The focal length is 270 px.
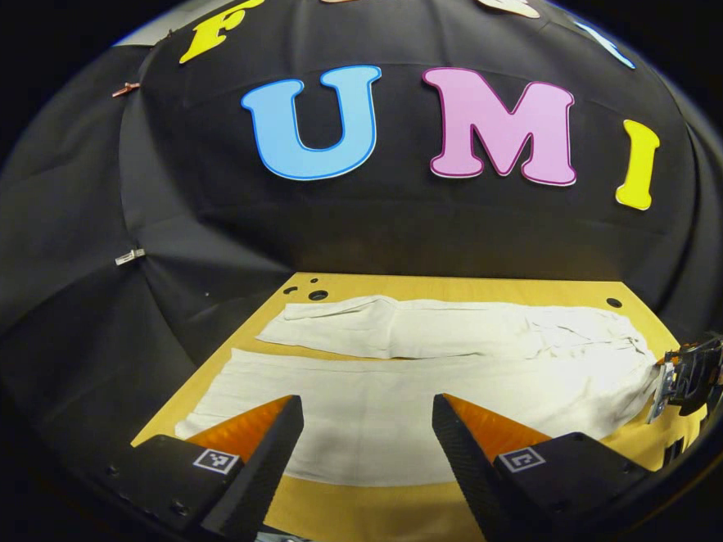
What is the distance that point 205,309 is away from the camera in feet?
2.503

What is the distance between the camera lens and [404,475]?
230 mm

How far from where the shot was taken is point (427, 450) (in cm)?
26.2

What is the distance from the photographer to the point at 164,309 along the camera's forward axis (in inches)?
27.47

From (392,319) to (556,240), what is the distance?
0.485m

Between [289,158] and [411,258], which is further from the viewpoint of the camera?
[411,258]

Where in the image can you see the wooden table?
[368, 515]

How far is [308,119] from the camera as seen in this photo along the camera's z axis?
48.5 cm

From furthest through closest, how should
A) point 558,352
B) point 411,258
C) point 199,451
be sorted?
1. point 411,258
2. point 558,352
3. point 199,451

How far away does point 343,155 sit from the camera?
52.2 cm

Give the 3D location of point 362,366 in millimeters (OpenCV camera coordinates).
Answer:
(1, 193, 440)

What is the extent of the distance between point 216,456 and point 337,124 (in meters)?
0.609

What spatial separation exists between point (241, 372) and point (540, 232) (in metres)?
0.766

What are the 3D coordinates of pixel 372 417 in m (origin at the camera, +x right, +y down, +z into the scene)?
(0.014, 0.245, 0.330)

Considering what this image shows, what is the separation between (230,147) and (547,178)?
2.521 feet

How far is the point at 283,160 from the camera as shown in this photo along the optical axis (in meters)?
0.546

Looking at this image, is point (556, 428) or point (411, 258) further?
point (411, 258)

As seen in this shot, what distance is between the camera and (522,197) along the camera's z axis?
499 mm
